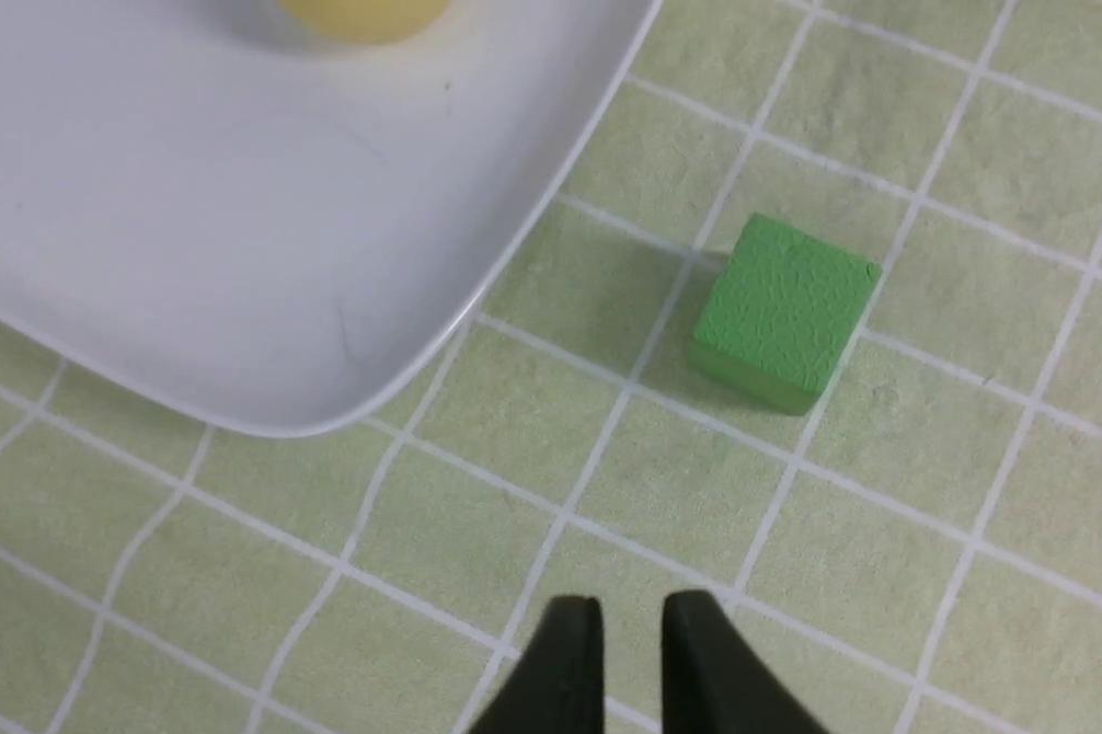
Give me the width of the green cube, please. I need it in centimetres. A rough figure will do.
approx. 3 cm
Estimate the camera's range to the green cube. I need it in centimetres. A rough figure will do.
approx. 24 cm
